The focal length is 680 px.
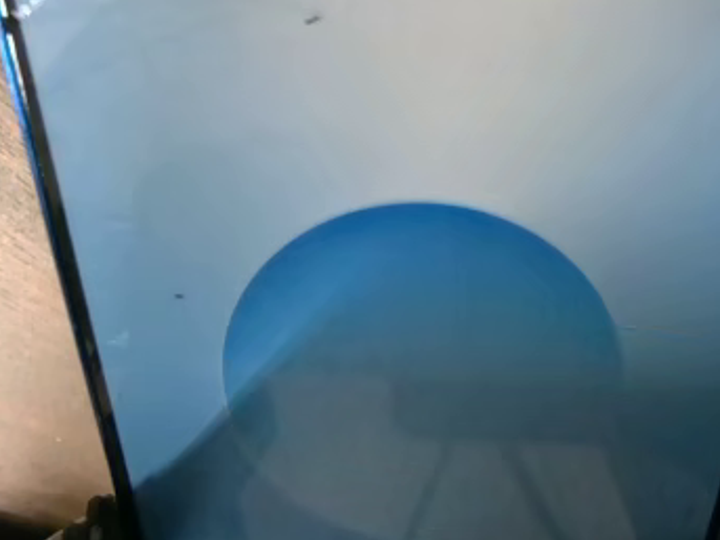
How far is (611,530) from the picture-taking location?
7.8 centimetres

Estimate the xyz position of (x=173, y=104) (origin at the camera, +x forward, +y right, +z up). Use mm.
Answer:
(64, -16, 15)

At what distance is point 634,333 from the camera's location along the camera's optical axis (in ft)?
0.222

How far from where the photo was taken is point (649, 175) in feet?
0.200

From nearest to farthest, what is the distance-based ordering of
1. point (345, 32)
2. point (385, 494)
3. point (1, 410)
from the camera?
point (345, 32) < point (385, 494) < point (1, 410)

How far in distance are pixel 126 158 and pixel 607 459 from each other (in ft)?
0.194

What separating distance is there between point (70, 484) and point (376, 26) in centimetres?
41.5

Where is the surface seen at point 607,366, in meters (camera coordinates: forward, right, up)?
(0.069, 0.026, -0.010)

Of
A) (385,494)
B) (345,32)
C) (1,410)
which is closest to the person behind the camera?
(345,32)

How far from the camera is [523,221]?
2.52 inches

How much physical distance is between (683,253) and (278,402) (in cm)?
4.5

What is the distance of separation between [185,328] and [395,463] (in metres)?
0.028

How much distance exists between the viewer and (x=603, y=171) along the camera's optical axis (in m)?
0.061

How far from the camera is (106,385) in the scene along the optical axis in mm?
78

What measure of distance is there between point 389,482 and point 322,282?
2.7cm

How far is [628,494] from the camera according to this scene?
76 mm

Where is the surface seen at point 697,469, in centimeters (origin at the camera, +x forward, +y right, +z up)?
(7.3, 3.9, -2.3)

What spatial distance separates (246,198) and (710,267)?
46 mm

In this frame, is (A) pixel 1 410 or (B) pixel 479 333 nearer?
(B) pixel 479 333

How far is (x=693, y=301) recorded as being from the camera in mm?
66

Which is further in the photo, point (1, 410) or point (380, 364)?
point (1, 410)

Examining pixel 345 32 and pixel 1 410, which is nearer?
pixel 345 32

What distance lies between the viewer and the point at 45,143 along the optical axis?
2.63 inches
